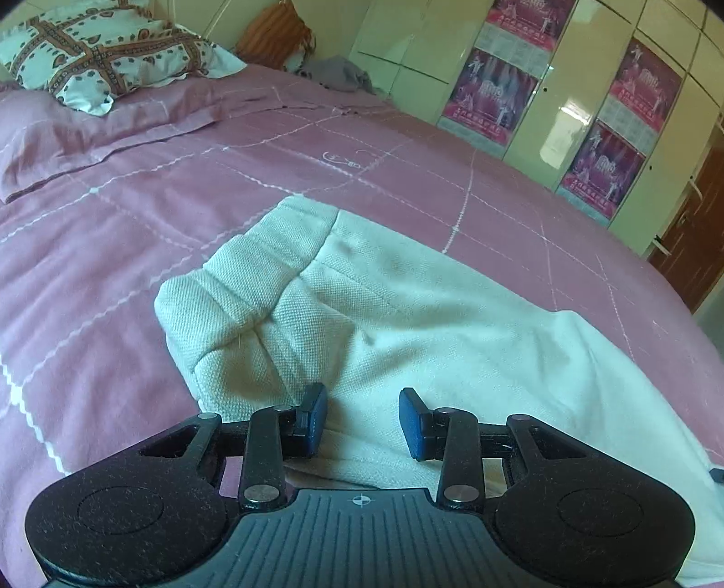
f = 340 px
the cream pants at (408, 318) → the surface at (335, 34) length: 174.1 cm
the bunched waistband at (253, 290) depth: 14.2 cm
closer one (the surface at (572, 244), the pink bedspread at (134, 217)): the pink bedspread at (134, 217)
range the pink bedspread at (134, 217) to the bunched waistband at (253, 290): 16.6 cm
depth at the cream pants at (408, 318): 18.3 cm
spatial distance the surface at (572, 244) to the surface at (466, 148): 59.8 cm
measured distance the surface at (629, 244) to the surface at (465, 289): 226.0 cm
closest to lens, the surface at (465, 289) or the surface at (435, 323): the surface at (435, 323)
